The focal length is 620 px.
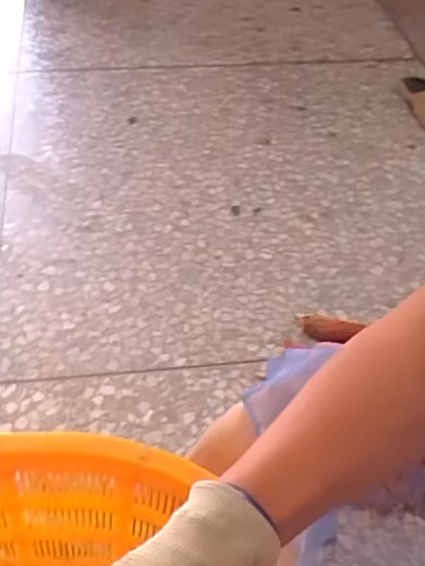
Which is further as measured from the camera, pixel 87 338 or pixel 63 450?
pixel 87 338

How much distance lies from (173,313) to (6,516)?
1.755 feet

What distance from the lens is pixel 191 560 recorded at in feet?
0.868

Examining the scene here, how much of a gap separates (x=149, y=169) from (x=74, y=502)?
91.8cm

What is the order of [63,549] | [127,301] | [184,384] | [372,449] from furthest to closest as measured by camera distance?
1. [127,301]
2. [184,384]
3. [63,549]
4. [372,449]

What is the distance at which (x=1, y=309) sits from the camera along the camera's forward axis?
1.064m

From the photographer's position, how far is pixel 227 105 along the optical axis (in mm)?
1584

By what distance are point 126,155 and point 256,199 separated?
32.4cm

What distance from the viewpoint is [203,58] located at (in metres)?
1.757

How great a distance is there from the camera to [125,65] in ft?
5.618

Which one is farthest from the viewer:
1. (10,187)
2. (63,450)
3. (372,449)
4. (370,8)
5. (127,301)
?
(370,8)

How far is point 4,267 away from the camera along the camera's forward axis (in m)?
1.141

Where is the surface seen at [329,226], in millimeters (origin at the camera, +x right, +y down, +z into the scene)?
(236, -112, 1263)

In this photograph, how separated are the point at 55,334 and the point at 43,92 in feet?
2.781

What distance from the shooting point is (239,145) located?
57.35 inches

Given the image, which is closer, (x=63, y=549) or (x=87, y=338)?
(x=63, y=549)

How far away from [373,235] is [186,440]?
59.8cm

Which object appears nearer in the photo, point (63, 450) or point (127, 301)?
point (63, 450)

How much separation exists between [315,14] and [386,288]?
1.118 m

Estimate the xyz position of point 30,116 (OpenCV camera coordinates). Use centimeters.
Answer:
(-43.4, -39.4, 150.2)

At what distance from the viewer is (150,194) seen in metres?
1.293

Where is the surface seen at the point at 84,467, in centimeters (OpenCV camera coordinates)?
(-11.3, 16.2, 52.9)

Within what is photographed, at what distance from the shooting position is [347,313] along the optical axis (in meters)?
1.102
